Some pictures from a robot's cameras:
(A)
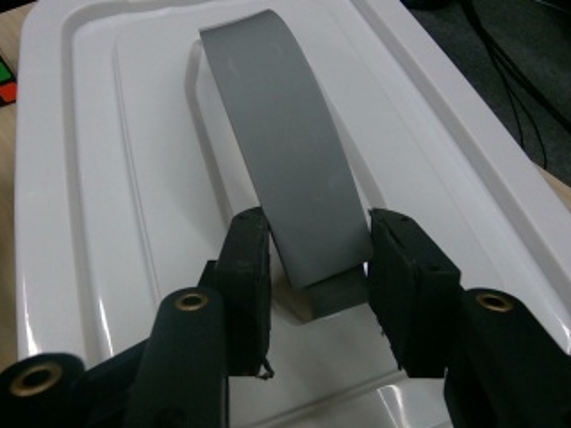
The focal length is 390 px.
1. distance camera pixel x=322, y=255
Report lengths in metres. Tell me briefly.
Roughly 0.10 meters from the viewpoint.
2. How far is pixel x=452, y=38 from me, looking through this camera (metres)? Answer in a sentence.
Its depth is about 1.41 meters.
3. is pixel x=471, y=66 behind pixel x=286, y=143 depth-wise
yes
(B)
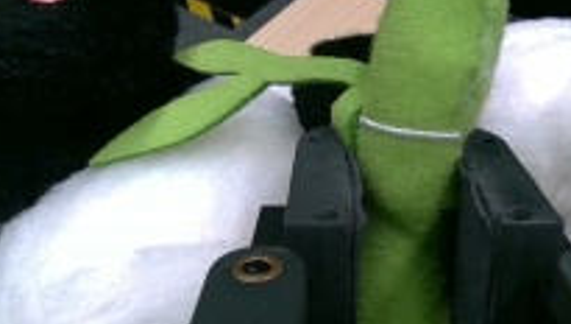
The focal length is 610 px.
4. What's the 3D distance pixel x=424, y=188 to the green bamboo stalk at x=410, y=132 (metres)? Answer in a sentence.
It comes to 0.01 meters.
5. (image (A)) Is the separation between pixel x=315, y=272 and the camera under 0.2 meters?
yes
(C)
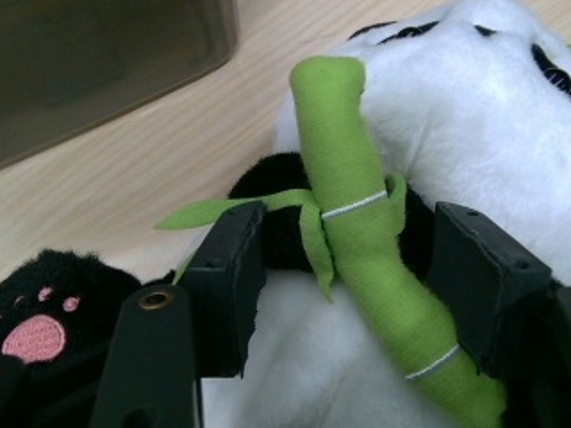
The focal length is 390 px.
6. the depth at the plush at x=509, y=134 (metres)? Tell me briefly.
0.12 meters.
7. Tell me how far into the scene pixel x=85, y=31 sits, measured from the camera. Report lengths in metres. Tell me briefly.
0.18 meters or so.
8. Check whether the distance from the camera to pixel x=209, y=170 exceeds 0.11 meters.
yes
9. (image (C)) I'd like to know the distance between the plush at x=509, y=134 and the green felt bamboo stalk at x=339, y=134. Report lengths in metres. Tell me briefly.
About 0.07 meters apart.
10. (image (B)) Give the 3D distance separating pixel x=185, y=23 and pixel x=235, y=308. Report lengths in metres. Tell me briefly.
Just about 1.74 meters.
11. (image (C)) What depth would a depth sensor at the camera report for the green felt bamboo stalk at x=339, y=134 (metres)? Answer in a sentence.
That's 0.09 meters.
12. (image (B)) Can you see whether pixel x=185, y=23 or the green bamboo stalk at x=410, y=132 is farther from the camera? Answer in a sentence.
The farther one is pixel x=185, y=23.
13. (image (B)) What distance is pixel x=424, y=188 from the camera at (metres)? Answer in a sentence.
It's about 0.09 meters away.
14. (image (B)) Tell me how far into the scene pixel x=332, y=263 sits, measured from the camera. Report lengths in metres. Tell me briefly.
0.08 meters from the camera.
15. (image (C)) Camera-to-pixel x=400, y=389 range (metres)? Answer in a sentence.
That's 0.09 meters.
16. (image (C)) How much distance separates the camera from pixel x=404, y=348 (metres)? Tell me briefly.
Looks like 0.09 meters.
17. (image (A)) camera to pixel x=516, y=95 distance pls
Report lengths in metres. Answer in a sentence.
Pixel x=516, y=95 sits about 1.28 meters away.
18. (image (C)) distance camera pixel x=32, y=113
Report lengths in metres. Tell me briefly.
Estimated at 0.21 meters.
